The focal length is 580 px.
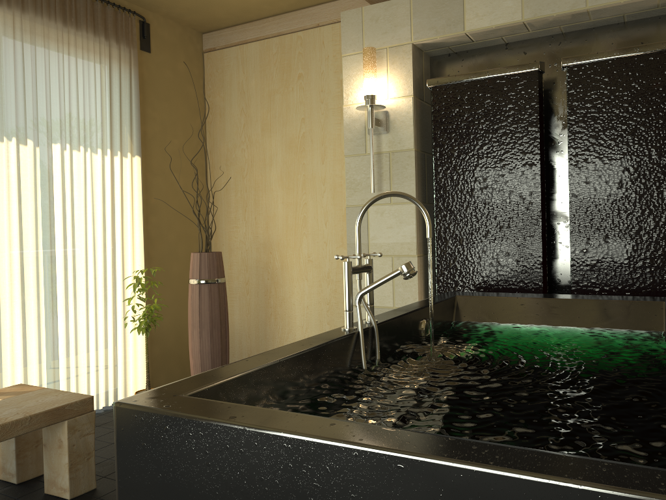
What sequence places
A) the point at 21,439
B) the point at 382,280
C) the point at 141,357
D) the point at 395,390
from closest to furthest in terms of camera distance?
the point at 395,390
the point at 382,280
the point at 21,439
the point at 141,357

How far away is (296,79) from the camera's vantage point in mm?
4111

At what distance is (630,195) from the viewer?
2827mm

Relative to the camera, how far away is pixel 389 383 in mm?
1660

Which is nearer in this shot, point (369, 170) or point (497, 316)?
point (497, 316)

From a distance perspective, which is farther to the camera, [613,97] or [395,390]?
[613,97]

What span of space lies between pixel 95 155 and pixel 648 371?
3181 millimetres

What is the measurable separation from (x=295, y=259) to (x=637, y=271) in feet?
7.23

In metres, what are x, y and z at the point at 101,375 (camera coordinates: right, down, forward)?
(-1.44, 0.83, 3.58)

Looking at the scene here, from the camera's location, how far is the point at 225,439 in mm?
1004

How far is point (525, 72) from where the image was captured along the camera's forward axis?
10.0ft

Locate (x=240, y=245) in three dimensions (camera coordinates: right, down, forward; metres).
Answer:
(-0.70, 0.03, 4.39)

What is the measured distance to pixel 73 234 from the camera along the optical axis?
11.3ft

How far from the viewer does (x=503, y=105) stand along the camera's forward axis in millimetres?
3112

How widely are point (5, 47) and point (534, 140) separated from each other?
113 inches

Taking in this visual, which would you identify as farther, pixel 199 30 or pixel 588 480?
pixel 199 30

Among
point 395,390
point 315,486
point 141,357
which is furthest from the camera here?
point 141,357

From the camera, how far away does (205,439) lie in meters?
1.03

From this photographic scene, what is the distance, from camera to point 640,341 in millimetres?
2150

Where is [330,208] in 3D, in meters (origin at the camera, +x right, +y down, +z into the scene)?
(-0.02, -0.23, 4.00)

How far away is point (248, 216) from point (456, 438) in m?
3.59

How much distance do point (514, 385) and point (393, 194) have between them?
2.41 feet

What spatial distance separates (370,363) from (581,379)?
64 cm
